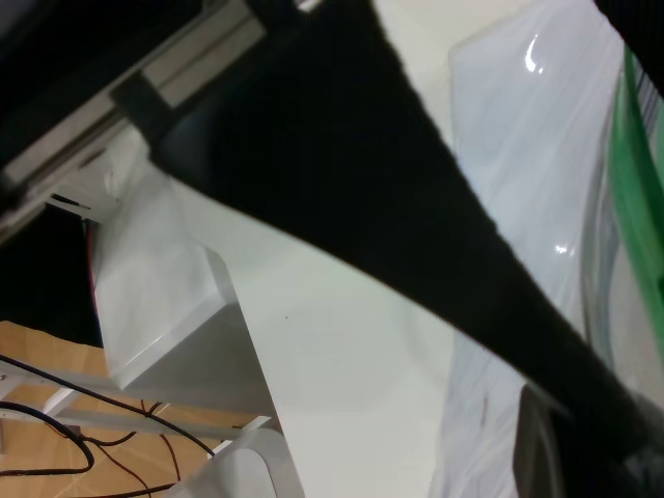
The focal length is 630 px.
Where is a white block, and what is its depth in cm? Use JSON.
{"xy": [167, 301], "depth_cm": 102.1}
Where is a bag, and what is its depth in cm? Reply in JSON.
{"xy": [540, 156], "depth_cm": 34.2}
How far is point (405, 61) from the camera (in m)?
0.421
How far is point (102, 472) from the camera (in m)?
1.794
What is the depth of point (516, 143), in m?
0.353
